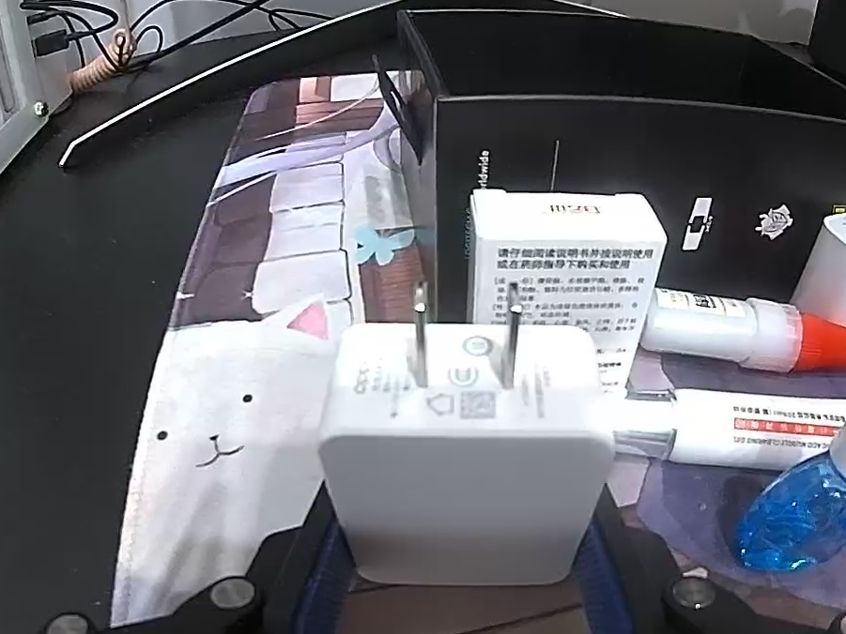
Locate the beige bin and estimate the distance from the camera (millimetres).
I can't spot any beige bin.
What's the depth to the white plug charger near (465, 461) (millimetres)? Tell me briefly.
Maybe 84 mm.
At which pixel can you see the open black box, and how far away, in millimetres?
(657, 161), 145 mm
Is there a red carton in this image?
Nope.
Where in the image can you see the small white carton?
(563, 274)
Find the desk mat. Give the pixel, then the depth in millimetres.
(244, 443), 141 mm
